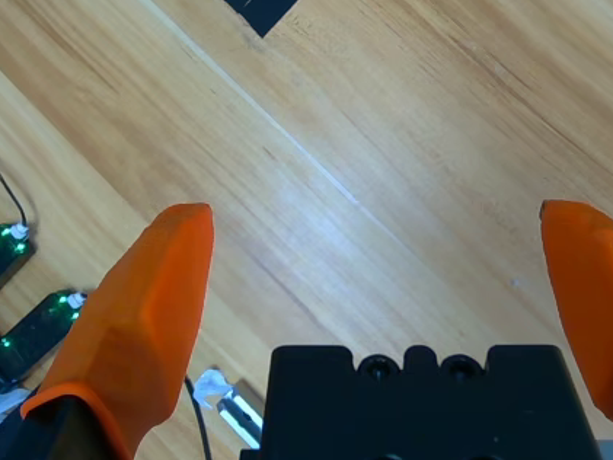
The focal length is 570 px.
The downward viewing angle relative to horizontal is 77 deg.
